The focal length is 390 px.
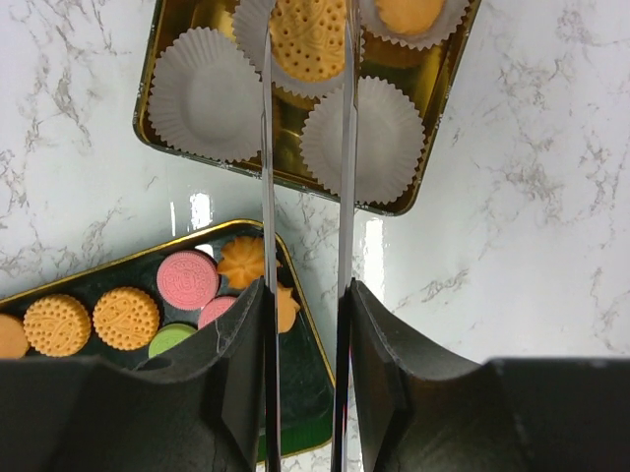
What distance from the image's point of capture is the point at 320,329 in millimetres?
294

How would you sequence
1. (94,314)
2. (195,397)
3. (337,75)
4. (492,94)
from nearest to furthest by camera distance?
(195,397)
(337,75)
(492,94)
(94,314)

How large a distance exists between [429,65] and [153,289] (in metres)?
0.25

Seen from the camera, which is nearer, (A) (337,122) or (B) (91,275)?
(A) (337,122)

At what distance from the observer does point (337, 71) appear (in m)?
0.24

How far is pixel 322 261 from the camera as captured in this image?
28.5 cm

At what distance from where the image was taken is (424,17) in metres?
0.23

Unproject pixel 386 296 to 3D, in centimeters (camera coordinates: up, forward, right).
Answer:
(-4.5, 28.8, 5.5)

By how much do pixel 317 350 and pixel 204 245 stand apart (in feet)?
0.38

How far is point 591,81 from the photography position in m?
0.26

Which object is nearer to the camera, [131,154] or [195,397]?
[195,397]

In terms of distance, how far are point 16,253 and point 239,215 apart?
0.579ft

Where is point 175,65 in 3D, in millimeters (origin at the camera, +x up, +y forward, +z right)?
(105, 234, -84)

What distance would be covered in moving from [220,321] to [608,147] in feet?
0.96

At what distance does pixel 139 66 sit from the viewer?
265 millimetres

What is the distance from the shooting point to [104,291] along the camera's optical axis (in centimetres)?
29.1

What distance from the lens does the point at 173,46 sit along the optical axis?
0.746 ft

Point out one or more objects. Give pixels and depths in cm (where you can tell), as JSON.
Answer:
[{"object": "open gold tin", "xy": [177, 25], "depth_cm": 23.1}, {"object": "round orange cookie", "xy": [307, 44]}]
